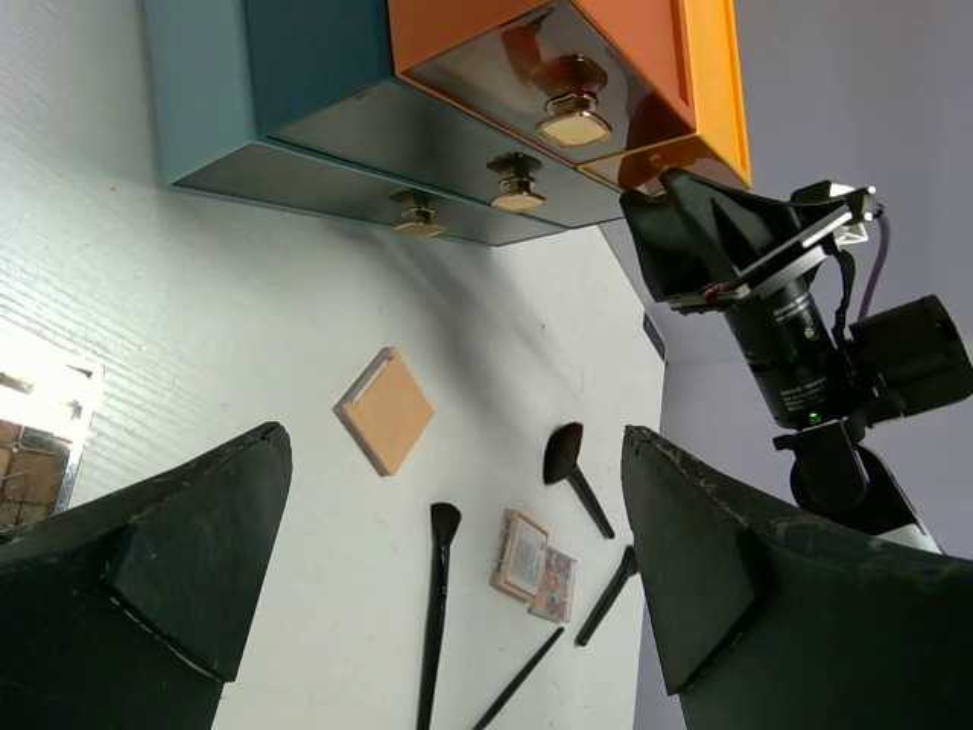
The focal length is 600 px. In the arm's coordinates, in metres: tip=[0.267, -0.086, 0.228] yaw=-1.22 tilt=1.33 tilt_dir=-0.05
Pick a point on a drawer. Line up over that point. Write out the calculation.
Drawer: pixel (586, 79)
Spot straight below the gripper: (59, 465)
Gap right in the image ≈ 0.076 m
Gap up in the image ≈ 0.150 m
Image right, in the arm's axes = (cos(yaw), sin(yaw)) = (cos(-1.22), sin(-1.22)) = (0.344, -0.939)
Image up, in the arm's axes = (-sin(yaw), cos(yaw)) = (0.939, 0.344)
Move = gap right × image right + gap up × image up = 0.076 × (0.344, -0.939) + 0.150 × (0.939, 0.344) = (0.167, -0.020) m
Goal = tip + move = (0.267, -0.086) + (0.167, -0.020) = (0.434, -0.106) m
Distance to move = √(0.167² + (-0.020)²) = 0.168 m
Lined up already (within 0.02 m)? 0.168 ≥ 0.02, so no
